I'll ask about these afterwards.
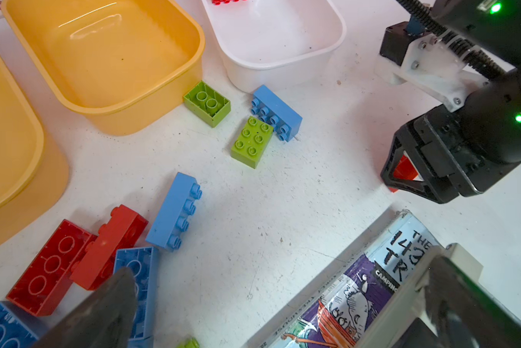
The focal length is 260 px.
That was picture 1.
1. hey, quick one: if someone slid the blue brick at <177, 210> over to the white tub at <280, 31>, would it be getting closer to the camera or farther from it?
Farther.
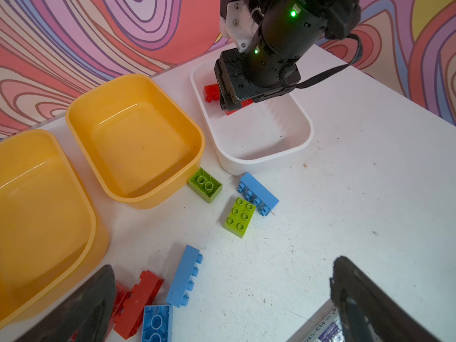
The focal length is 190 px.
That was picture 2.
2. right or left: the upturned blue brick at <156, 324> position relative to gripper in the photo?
Left.
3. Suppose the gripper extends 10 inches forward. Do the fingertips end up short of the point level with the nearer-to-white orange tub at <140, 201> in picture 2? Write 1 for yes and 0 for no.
0
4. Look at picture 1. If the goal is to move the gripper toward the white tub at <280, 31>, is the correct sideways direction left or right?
Right.
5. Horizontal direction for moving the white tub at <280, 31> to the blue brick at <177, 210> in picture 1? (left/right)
Left.
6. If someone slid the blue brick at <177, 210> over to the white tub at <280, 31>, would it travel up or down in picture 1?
Up.
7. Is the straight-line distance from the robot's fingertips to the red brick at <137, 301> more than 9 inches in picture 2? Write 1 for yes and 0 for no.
0
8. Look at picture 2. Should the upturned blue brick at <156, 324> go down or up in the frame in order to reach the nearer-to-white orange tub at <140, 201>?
Up.
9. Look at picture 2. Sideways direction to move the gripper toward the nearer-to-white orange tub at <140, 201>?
Left.
